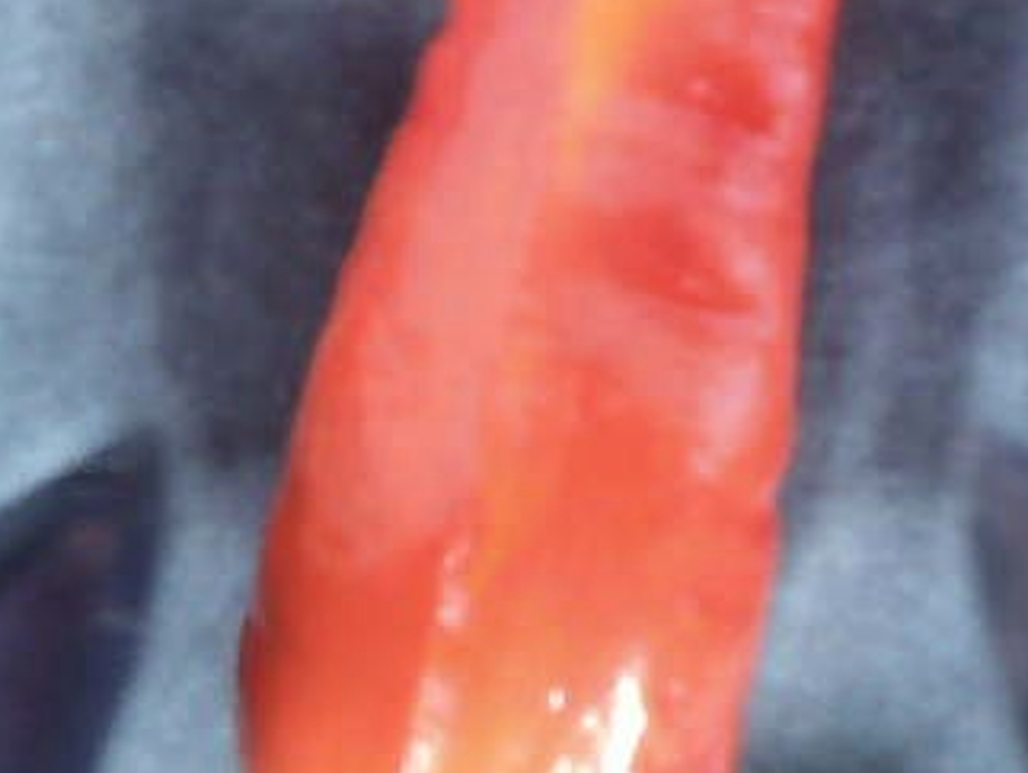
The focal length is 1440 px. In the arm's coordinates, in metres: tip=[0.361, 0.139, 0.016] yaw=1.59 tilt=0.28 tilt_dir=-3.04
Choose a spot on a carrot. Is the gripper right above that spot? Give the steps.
Carrot: at (595, 196)
Going straight down, the gripper lands at: (569, 465)
Offset right in the picture ≈ 0.002 m
Offset up in the picture ≈ 0.028 m
Picture right, in the arm's axes = (cos(yaw), sin(yaw)) = (cos(1.59), sin(1.59)) = (-0.019, 1.000)
Picture up, in the arm's axes = (-sin(yaw), cos(yaw)) = (-1.000, -0.019)
Move = offset right × picture right + offset up × picture up = 0.002 × (-0.019, 1.000) + 0.028 × (-1.000, -0.019) = (-0.028, 0.001) m
New position = tip + move = (0.361, 0.139) + (-0.028, 0.001) = (0.333, 0.140) m
Distance to move = √((-0.028)² + 0.001²) = 0.028 m
Lined up (within 0.02 m)? 0.028 ≥ 0.02, so no
